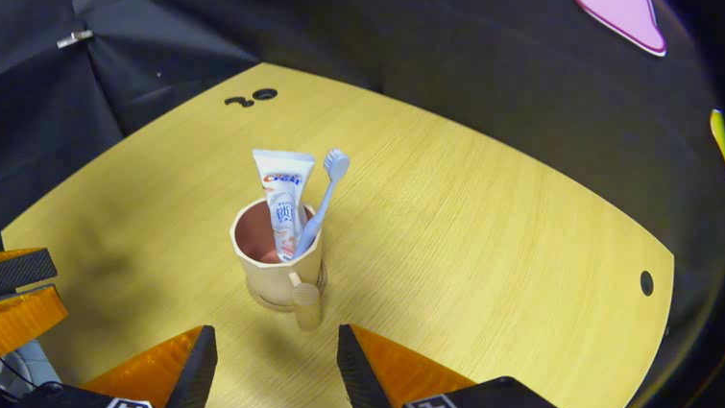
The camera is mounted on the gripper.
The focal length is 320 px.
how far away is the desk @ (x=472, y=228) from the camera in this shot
15.5 inches

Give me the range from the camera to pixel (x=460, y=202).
16.6 inches

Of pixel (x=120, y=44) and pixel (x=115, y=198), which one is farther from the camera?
pixel (x=120, y=44)

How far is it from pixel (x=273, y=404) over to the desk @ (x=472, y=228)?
12.9 inches

